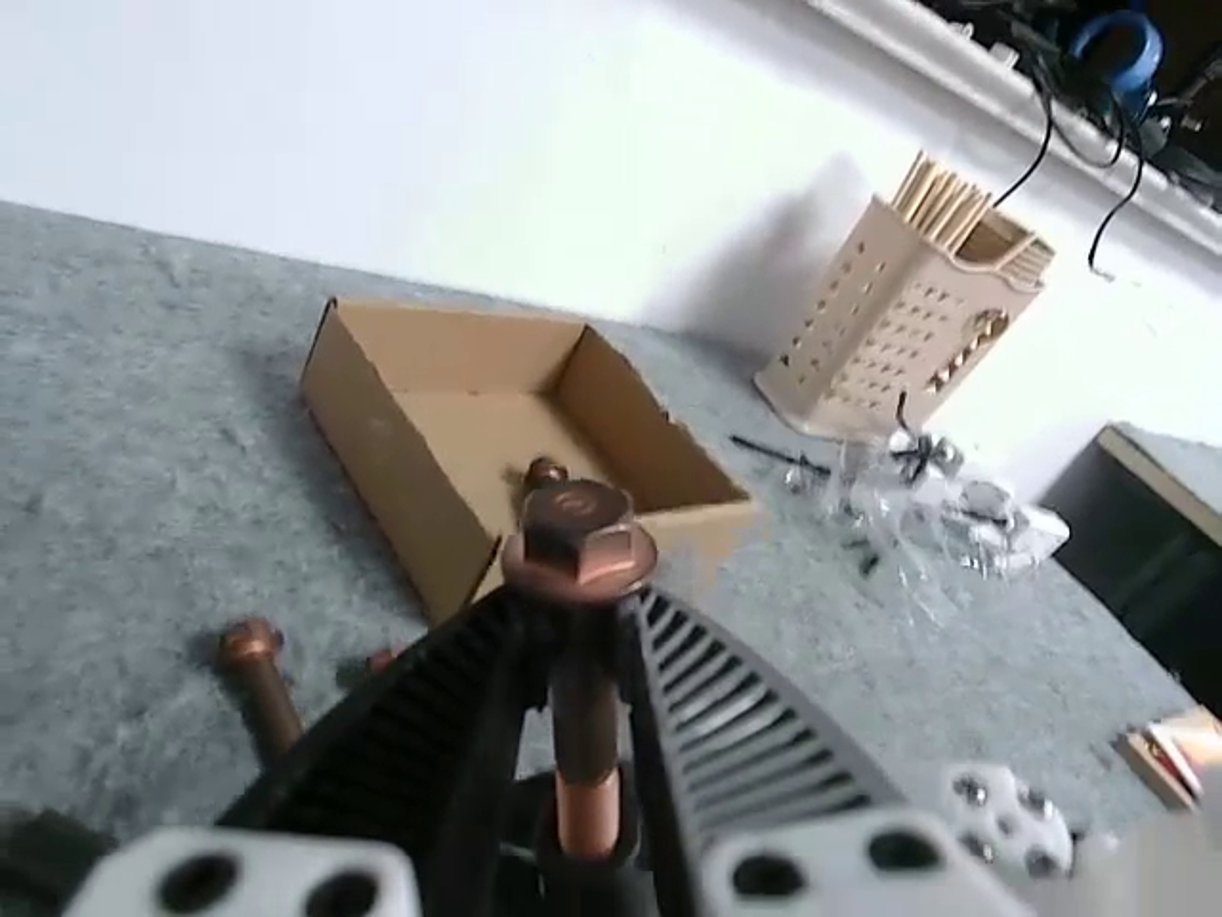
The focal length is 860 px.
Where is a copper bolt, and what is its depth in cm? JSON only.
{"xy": [252, 644], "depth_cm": 25.8}
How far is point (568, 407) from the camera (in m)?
0.480
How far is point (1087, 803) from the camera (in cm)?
42.0
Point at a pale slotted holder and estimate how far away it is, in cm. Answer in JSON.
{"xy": [902, 310], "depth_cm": 58.3}
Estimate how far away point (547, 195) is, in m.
0.532
